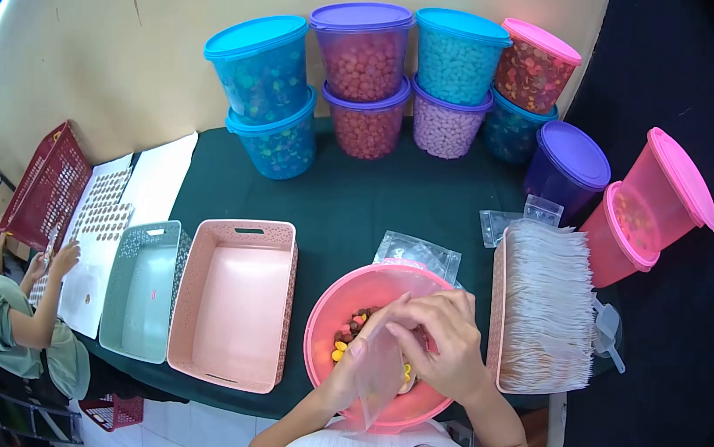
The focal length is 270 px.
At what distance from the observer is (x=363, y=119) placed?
1.861 feet

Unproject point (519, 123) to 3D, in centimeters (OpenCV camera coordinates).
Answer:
(40.5, -24.9, 54.9)

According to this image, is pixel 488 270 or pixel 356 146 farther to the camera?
pixel 356 146

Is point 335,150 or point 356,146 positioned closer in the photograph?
point 356,146

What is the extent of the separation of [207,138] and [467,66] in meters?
0.78

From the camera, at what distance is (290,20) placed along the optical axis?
0.41 m

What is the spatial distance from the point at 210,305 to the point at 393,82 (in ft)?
1.96

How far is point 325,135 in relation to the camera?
30.76 inches

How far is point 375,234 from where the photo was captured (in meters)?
0.58

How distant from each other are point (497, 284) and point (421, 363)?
1.137ft

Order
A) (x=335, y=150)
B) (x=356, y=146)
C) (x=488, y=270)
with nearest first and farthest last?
1. (x=488, y=270)
2. (x=356, y=146)
3. (x=335, y=150)

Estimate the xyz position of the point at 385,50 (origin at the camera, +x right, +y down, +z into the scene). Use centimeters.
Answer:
(5.8, -34.0, 45.1)

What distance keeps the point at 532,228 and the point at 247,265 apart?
573mm

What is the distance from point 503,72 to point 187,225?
0.87 metres

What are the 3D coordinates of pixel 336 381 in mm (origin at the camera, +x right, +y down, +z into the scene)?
(-16, 129, 193)

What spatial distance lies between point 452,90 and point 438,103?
51 millimetres

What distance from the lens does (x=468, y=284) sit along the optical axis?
51.3 cm

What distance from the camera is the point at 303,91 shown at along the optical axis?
0.50 m

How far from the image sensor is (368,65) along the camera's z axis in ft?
1.49

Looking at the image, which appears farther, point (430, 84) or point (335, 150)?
point (335, 150)

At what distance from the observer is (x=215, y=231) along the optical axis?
539 mm

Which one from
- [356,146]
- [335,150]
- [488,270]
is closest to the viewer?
[488,270]

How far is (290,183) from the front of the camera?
0.67 meters
